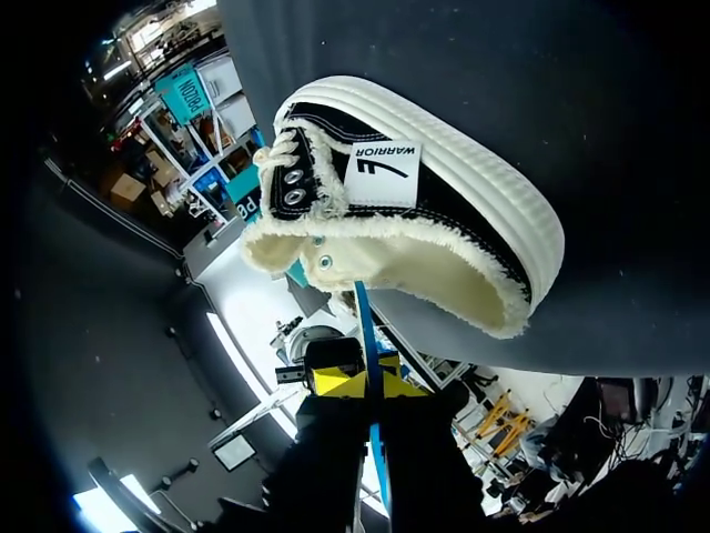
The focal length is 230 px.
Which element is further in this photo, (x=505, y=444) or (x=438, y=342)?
(x=505, y=444)

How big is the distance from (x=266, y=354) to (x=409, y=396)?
2.995m

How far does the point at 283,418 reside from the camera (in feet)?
7.424

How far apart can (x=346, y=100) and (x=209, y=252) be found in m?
3.338

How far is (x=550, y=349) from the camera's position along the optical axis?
0.138 m

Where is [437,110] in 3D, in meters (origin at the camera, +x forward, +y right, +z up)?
(0.098, 0.037, 0.094)

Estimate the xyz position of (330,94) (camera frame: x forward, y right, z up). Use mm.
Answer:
(118, -27, 126)

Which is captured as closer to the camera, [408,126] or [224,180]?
[408,126]

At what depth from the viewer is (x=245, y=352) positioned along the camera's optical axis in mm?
2614

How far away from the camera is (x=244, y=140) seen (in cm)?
188.6

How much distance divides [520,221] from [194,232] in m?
3.728

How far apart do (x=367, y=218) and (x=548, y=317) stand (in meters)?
0.137

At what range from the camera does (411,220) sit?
0.090 metres

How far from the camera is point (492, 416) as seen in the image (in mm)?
2225

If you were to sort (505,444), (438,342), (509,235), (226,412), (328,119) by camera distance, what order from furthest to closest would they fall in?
(226,412)
(505,444)
(438,342)
(328,119)
(509,235)

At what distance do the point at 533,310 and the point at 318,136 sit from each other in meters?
0.149

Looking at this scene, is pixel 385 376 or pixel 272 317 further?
pixel 272 317

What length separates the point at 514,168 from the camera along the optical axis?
0.087 meters

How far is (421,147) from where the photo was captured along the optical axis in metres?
0.094

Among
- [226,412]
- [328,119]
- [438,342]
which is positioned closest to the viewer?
[328,119]

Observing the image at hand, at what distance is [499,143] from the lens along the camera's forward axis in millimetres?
84

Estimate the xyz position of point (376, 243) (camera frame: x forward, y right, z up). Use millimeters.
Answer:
(150, 4, 25)

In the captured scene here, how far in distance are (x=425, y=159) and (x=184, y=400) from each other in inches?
114.43
